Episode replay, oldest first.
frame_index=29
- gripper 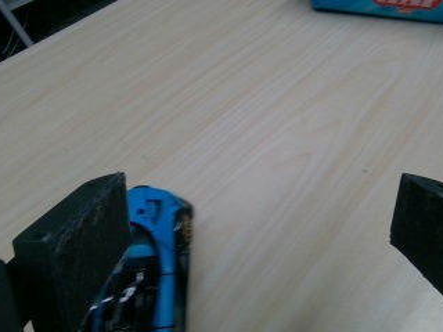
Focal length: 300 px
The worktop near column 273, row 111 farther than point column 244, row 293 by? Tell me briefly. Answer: The worktop near column 273, row 111 is 8.1 centimetres farther back.
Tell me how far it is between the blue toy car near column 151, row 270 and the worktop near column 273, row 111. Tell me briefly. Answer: Straight line: 15.7 centimetres.
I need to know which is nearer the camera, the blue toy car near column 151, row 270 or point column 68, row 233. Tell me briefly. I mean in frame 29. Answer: Point column 68, row 233 is in front.
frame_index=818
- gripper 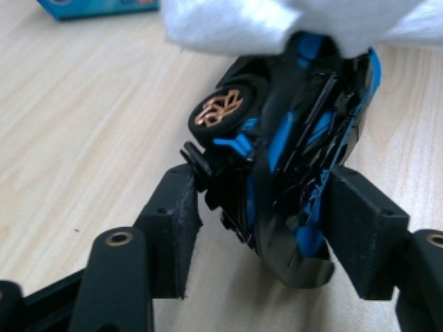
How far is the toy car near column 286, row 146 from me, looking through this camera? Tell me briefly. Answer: Its depth is about 8.1 centimetres.
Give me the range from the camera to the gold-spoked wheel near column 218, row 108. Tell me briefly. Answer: Looks like 8.7 centimetres.
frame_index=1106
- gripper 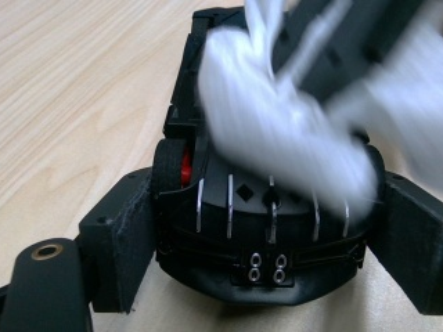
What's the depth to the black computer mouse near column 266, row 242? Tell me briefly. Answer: The black computer mouse near column 266, row 242 sits about 7.3 centimetres away.
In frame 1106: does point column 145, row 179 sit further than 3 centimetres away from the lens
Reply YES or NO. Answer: YES.
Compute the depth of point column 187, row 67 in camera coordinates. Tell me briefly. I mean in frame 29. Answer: The depth is 30.4 centimetres.
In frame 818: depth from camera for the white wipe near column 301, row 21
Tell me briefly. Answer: About 7.5 centimetres.
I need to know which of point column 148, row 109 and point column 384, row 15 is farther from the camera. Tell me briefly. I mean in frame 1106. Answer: point column 148, row 109
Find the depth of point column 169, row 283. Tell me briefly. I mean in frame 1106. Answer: It's about 11.1 centimetres away.
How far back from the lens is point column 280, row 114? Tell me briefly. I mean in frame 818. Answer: Looks like 8.1 centimetres.
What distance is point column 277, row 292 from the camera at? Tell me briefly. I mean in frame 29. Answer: 16.4 centimetres.
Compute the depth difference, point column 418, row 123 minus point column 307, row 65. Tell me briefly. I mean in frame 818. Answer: 6.3 centimetres behind.
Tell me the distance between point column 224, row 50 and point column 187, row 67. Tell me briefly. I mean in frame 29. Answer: The distance is about 4.3 centimetres.
